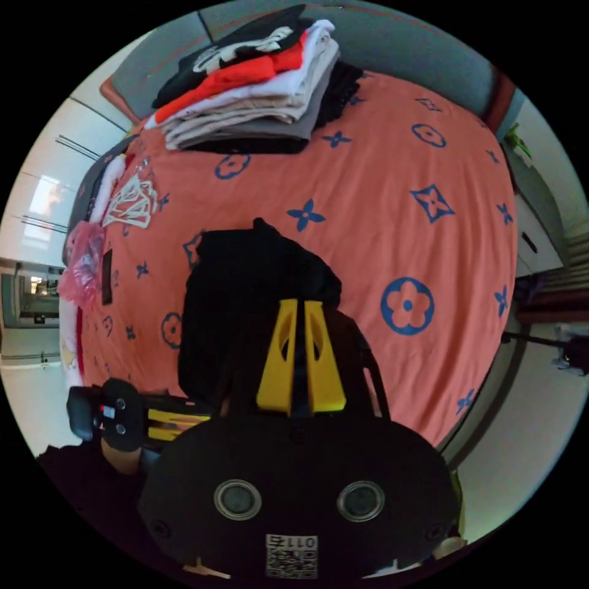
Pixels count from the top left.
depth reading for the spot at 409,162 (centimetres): 19.7
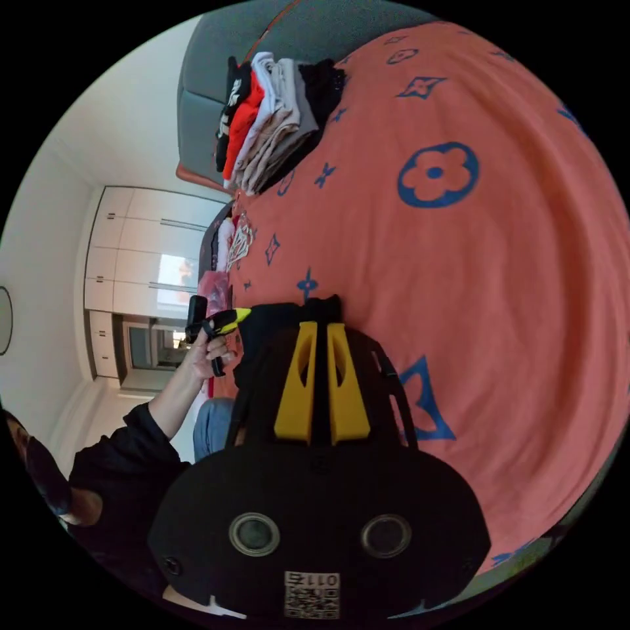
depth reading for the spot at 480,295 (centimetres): 8.4
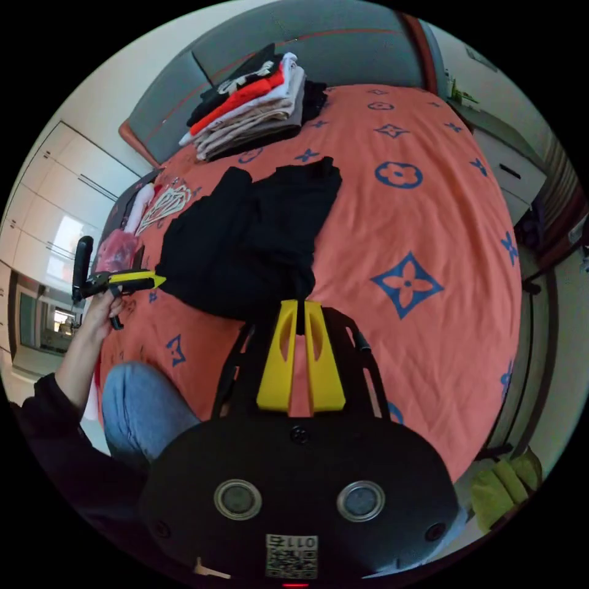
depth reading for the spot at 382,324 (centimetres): 17.3
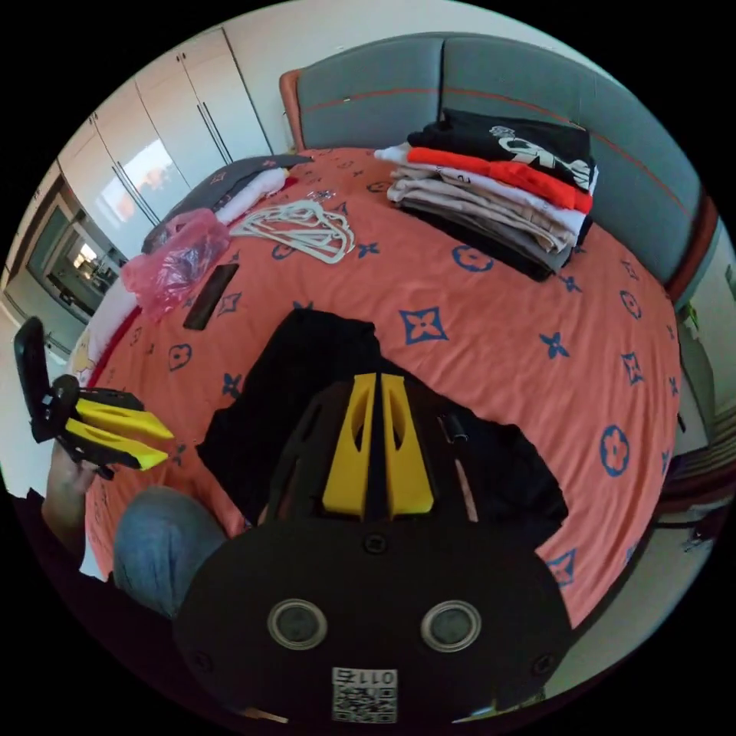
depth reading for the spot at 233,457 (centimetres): 24.4
